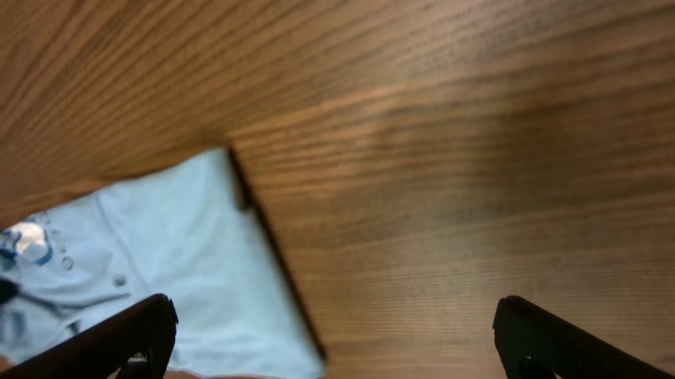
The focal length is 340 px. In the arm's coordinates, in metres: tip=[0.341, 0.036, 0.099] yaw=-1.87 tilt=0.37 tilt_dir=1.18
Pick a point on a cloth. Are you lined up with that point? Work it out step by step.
Cloth: at (155, 236)
Where the gripper would land: (407, 179)
Error right in the image ≈ -0.200 m
Error up in the image ≈ -0.075 m
Image right, in the arm's axes = (cos(yaw), sin(yaw)) = (cos(-1.87), sin(-1.87)) = (-0.295, -0.956)
Image up, in the arm's axes = (-sin(yaw), cos(yaw)) = (0.956, -0.295)
Move = error right × image right + error up × image up = -0.200 × (-0.295, -0.956) + (-0.075) × (0.956, -0.295) = (-0.013, 0.213) m
New position = tip + move = (0.341, 0.036) + (-0.013, 0.213) = (0.328, 0.249) m
Length of the move = √((-0.013)² + 0.213²) = 0.213 m
Lined up (within 0.02 m)? 0.213 ≥ 0.02, so no
